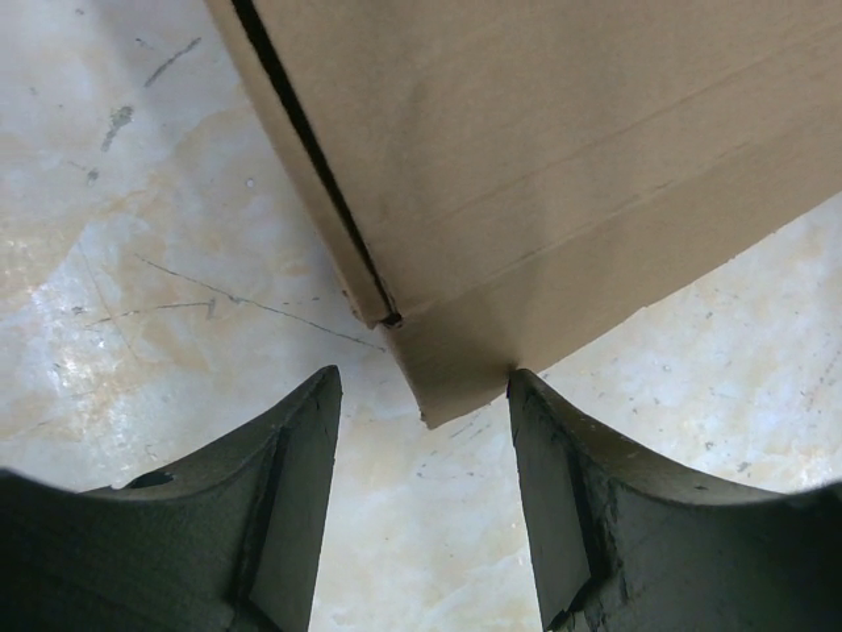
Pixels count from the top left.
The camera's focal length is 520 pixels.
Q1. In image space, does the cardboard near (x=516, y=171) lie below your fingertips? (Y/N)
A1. N.

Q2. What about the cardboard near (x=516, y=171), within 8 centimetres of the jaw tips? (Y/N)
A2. Y.

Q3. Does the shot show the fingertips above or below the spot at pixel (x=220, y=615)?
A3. Above.

